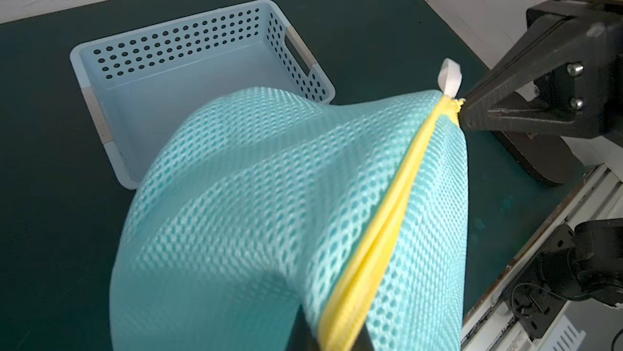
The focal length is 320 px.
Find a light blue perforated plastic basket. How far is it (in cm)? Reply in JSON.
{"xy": [150, 73], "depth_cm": 50.0}
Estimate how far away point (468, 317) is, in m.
0.460
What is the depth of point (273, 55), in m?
0.577
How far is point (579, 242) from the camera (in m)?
0.437
